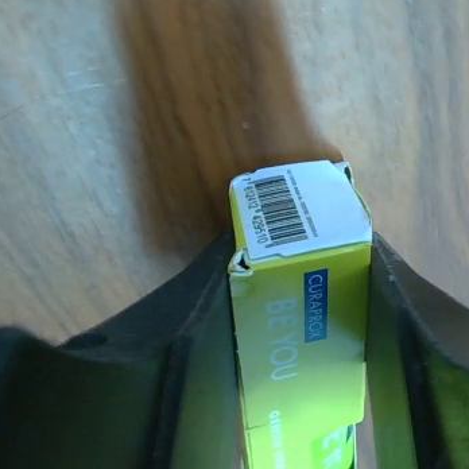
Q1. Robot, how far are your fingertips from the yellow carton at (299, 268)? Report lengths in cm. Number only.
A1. 3.7

